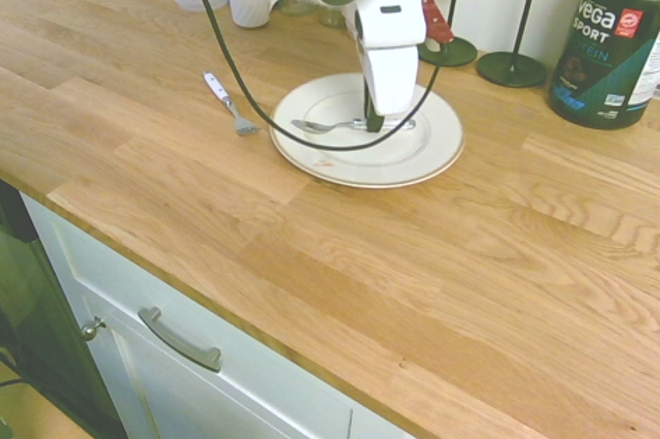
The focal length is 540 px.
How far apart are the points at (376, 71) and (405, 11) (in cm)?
6.6
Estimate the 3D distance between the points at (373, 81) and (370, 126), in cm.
15.5
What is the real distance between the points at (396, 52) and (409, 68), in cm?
2.1
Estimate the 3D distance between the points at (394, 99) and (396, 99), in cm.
0.3
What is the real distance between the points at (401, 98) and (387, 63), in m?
0.04
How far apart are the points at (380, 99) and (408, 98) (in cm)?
2.9
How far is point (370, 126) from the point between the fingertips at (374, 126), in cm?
1.6
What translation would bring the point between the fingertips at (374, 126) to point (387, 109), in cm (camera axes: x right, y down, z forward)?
-0.6, -1.1, -14.6
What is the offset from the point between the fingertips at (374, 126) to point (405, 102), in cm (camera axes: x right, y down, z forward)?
1.2, -1.8, -15.0
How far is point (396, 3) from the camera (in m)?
0.55
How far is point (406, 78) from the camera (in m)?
0.56
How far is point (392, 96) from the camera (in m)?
0.57
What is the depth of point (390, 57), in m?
0.55
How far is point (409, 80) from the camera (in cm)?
55.8
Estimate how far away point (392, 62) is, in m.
0.55
